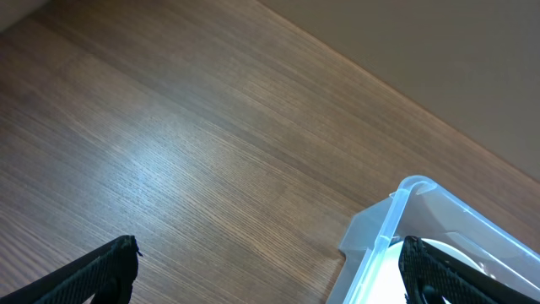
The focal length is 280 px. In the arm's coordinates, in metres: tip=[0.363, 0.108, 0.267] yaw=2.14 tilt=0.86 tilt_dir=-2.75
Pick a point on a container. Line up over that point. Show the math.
Container: at (423, 212)
Where the gripper would land: (225, 258)
Error right in the picture ≈ 0.229 m
Error up in the picture ≈ 0.054 m
Picture right, in the arm's axes = (cos(yaw), sin(yaw)) = (cos(2.14), sin(2.14)) = (-0.539, 0.842)
Picture up, in the arm's axes = (-sin(yaw), cos(yaw)) = (-0.842, -0.539)
Move = error right × picture right + error up × picture up = 0.229 × (-0.539, 0.842) + 0.054 × (-0.842, -0.539) = (-0.169, 0.164) m
New position = tip + move = (0.363, 0.108) + (-0.169, 0.164) = (0.194, 0.272) m
Distance to move = √((-0.169)² + 0.164²) = 0.235 m
Lined up to begin with (within 0.02 m)? 0.235 ≥ 0.02, so no
